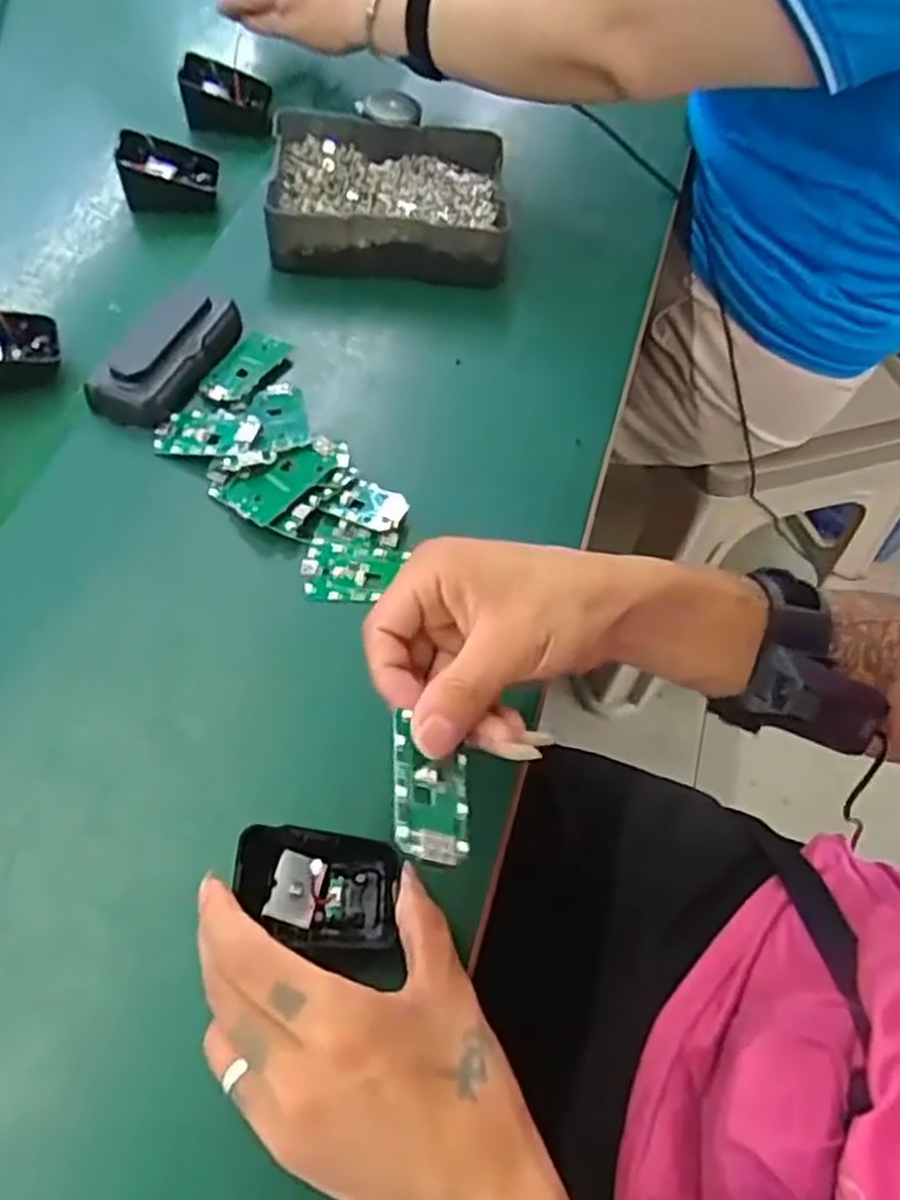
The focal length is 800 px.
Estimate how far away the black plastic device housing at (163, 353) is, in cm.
47.5
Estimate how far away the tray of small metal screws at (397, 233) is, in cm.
56.3
